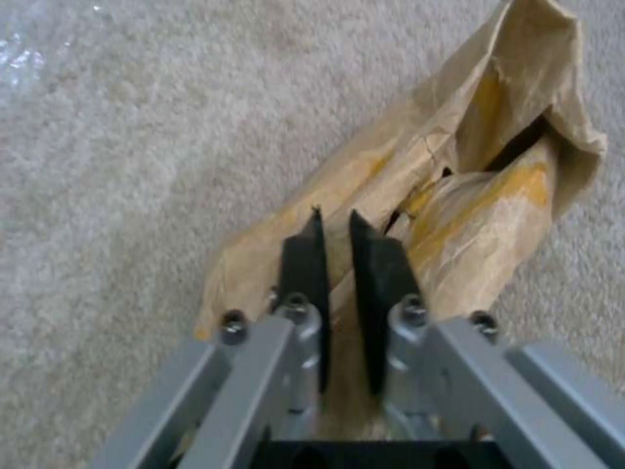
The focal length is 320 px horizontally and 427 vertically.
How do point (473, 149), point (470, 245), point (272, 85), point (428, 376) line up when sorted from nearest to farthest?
point (428, 376) < point (470, 245) < point (473, 149) < point (272, 85)

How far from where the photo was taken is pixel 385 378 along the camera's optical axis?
0.305 ft

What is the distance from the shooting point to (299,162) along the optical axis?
0.165 meters

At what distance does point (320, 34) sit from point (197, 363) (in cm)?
16.6

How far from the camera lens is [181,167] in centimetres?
15.7

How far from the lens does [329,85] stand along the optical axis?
18.1 centimetres

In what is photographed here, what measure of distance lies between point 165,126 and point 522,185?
0.547 ft

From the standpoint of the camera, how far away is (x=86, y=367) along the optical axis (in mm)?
129

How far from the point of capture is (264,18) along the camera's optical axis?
0.189 meters

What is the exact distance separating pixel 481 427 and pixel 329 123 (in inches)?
5.31

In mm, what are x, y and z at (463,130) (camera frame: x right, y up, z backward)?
(69, 37, -146)

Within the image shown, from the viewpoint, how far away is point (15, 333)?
13.0cm

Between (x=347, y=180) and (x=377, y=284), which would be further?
(x=347, y=180)

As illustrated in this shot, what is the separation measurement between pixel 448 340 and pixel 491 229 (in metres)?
0.063

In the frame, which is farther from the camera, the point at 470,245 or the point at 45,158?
the point at 45,158

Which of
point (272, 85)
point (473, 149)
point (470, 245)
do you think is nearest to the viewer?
point (470, 245)

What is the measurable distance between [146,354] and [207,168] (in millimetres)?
70

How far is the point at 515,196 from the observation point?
0.125m

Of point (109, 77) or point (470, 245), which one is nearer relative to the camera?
point (470, 245)

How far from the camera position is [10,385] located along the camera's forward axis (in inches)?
4.91

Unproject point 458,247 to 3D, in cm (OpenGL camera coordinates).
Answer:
(5.5, -0.3, -12.1)

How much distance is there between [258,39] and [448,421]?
6.83 inches

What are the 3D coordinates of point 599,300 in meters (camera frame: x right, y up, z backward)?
(0.146, -0.025, -0.161)
